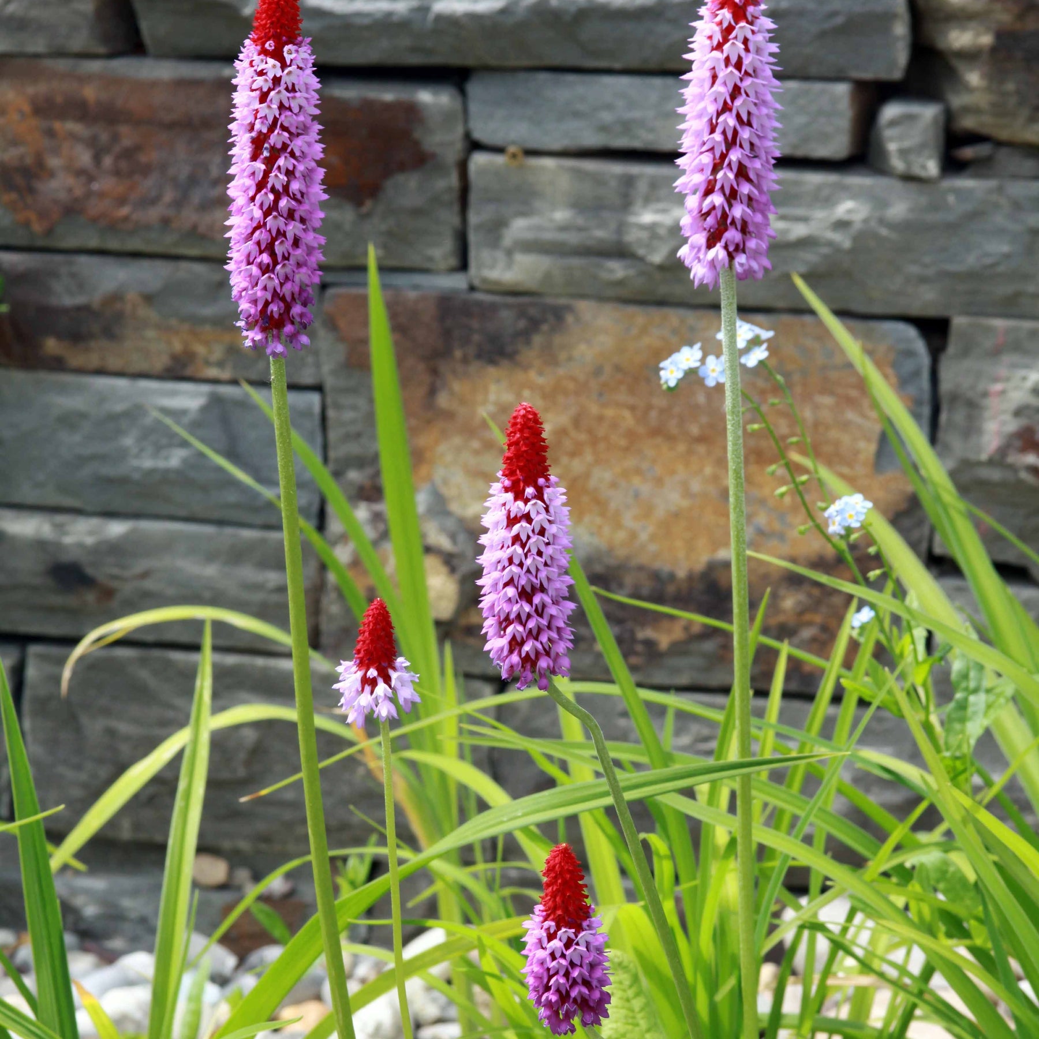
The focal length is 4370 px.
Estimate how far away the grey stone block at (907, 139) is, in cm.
182.8
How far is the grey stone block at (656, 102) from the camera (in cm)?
191.6
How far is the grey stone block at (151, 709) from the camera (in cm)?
227.4
